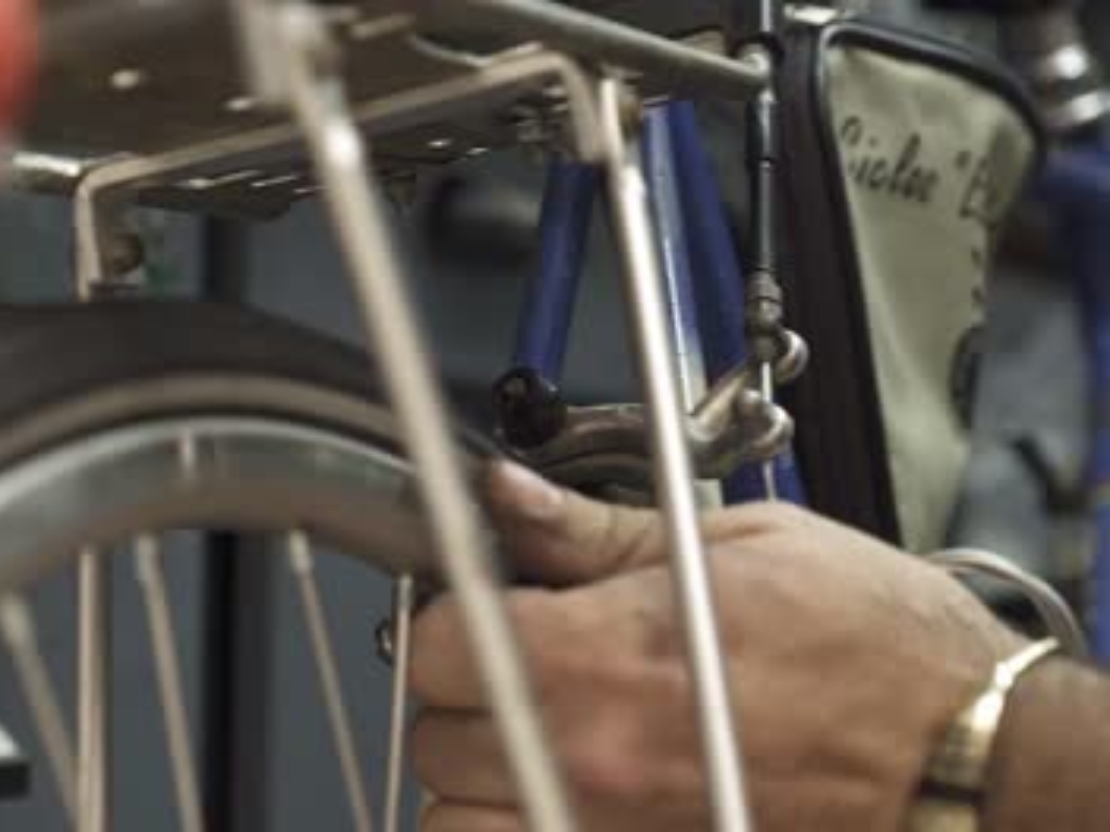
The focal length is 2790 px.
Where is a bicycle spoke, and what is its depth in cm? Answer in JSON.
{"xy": [39, 691], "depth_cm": 62.3}
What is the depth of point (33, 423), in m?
0.547
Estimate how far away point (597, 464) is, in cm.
82.4
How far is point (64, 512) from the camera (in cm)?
55.0
